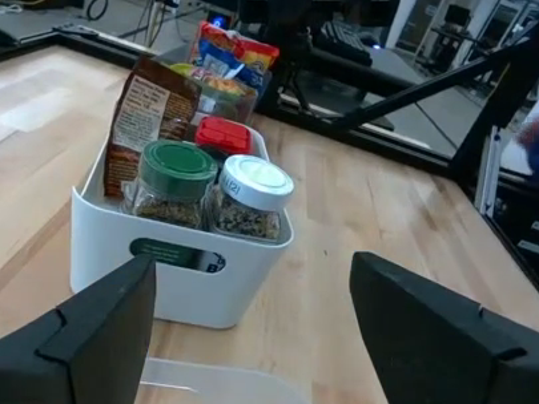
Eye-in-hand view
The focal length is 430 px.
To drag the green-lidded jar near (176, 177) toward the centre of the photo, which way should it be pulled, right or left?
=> right
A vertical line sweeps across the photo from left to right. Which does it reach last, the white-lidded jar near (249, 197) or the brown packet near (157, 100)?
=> the white-lidded jar
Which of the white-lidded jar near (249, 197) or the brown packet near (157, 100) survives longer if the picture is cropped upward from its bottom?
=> the brown packet
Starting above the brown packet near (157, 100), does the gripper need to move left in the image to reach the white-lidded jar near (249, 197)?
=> no
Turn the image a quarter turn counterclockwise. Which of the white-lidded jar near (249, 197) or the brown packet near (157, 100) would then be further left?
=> the brown packet
